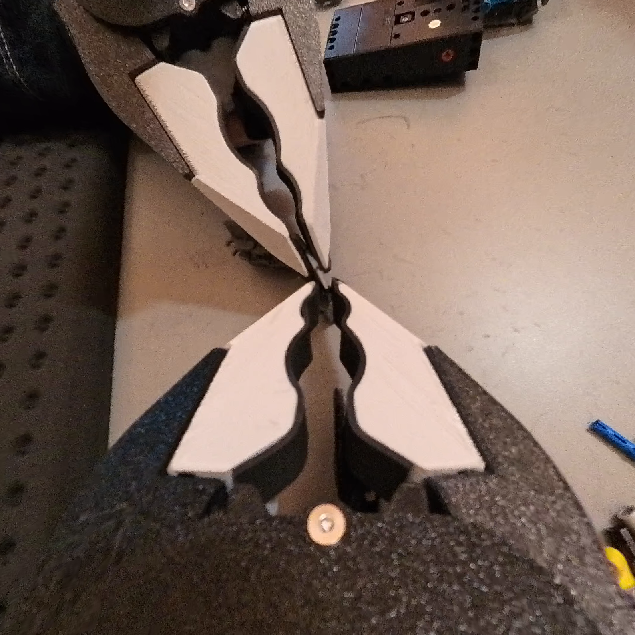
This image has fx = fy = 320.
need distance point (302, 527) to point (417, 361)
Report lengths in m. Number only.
0.053

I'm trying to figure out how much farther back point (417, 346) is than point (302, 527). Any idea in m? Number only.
0.043

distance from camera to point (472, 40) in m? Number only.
0.201

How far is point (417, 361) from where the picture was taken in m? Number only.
0.089

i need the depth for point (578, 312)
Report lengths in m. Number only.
0.153

